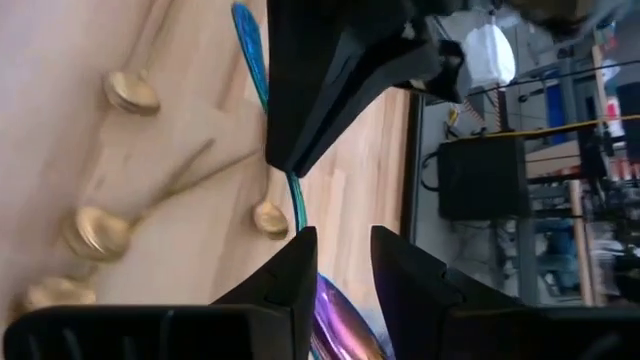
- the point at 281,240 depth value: 318 millimeters
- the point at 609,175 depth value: 2408 millimeters
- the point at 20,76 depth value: 190 millimeters
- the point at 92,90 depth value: 216 millimeters
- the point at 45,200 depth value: 192 millimeters
